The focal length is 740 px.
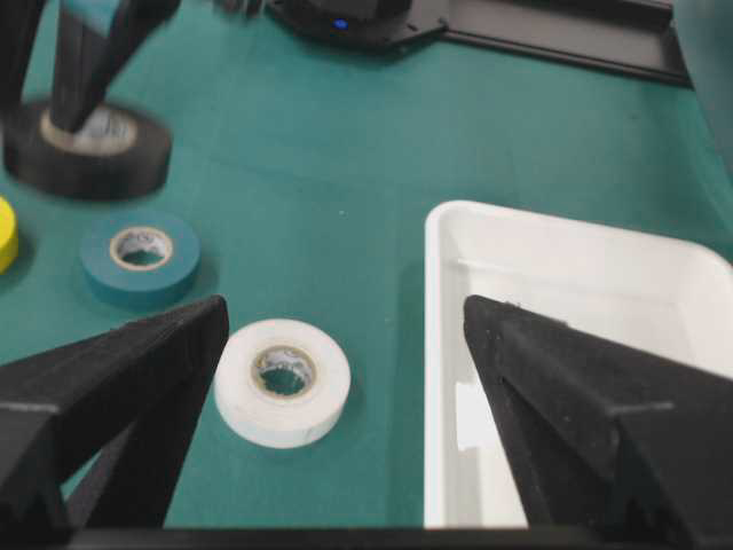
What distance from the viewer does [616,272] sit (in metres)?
0.529

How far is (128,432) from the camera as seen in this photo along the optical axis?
125mm

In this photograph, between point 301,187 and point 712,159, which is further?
point 712,159

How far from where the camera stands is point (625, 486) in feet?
0.278

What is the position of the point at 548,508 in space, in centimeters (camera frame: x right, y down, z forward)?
(2.9, 3.5, 11.7)

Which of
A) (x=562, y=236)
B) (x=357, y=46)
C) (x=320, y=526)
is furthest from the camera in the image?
(x=357, y=46)

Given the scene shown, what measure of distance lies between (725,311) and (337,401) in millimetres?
280

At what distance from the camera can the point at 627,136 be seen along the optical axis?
26.76 inches

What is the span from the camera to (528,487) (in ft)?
0.401

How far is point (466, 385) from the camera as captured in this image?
1.479 ft

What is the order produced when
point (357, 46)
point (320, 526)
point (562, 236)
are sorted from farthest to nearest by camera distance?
point (357, 46), point (562, 236), point (320, 526)

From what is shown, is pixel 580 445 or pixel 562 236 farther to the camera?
pixel 562 236

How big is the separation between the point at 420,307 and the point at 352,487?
14.0cm

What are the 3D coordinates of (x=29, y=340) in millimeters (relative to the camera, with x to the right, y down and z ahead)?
(-185, 31, 413)

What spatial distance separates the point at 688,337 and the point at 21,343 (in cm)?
42.9

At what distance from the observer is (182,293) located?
452 millimetres

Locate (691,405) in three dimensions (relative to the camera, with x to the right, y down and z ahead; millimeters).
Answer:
(39, 14, 89)

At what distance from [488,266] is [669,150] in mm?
268

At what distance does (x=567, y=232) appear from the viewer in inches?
20.20

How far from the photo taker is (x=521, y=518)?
15.61 inches

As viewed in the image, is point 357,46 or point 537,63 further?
point 537,63

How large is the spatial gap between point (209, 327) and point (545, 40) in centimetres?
70.5

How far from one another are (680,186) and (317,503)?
44.2cm
